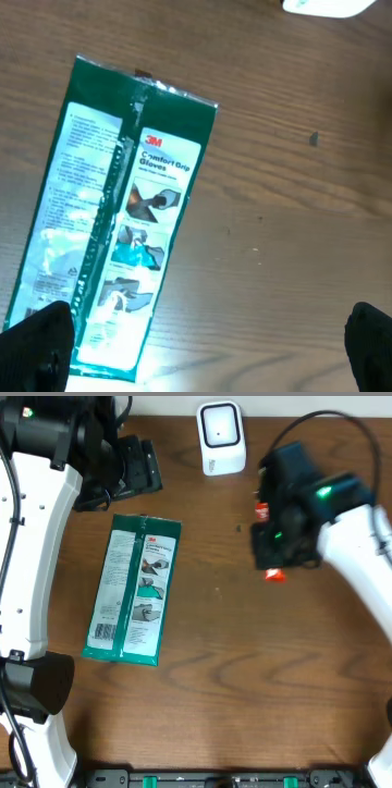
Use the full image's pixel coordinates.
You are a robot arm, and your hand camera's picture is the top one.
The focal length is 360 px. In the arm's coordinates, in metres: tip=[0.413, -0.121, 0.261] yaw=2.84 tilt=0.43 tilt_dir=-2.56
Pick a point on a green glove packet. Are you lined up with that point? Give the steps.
Green glove packet: pixel (118, 218)
Where the gripper would land: (133, 198)
Offset right in the picture ~ -0.015 m
Offset up in the picture ~ -0.019 m
Picture right, in the arm's axes = (cos(yaw), sin(yaw)) = (cos(2.84), sin(2.84)) = (-0.955, 0.297)
Picture up, in the arm's axes = (-sin(yaw), cos(yaw)) = (-0.297, -0.955)
Move = offset right * picture right + offset up * picture up = -0.015 * (-0.955, 0.297) + (-0.019) * (-0.297, -0.955) = (0.020, 0.014) m
New position = tip + move = (0.413, -0.121) + (0.020, 0.014) = (0.433, -0.107) m
Distance to move = sqrt(0.020**2 + 0.014**2) = 0.024 m
Lined up (within 0.02 m)? 0.024 >= 0.02, so no
